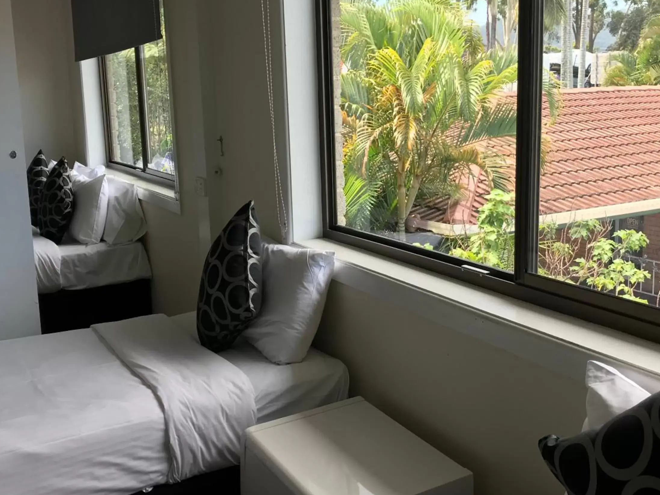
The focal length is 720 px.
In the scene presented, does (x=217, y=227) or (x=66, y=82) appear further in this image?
(x=66, y=82)

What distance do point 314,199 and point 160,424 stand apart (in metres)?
1.09

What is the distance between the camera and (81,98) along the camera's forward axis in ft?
17.2

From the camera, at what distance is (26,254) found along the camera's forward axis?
10.8 ft

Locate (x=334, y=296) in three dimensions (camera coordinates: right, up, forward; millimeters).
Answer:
(16, -166, 2468)

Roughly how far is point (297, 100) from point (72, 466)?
146 cm

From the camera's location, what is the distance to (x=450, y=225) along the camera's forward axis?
217 centimetres

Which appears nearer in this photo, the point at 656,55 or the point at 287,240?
the point at 656,55

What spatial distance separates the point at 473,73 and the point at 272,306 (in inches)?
39.4

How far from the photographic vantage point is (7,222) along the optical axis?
3.21 meters

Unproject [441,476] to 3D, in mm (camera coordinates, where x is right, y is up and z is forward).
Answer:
(271, -556, 1763)

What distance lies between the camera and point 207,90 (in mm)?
3162

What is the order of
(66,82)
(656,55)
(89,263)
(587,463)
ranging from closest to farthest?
(587,463) → (656,55) → (89,263) → (66,82)

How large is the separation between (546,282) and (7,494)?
142 cm

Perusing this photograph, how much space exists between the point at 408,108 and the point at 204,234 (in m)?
1.40

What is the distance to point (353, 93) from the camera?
2534mm

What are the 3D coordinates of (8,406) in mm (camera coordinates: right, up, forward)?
(-905, -447, 2051)

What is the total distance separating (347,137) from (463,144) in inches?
25.8

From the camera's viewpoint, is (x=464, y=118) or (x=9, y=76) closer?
(x=464, y=118)

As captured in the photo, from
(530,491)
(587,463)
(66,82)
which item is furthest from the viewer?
(66,82)

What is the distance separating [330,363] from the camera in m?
2.39

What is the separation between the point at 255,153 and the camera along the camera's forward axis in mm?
2934

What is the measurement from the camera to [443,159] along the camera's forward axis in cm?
215
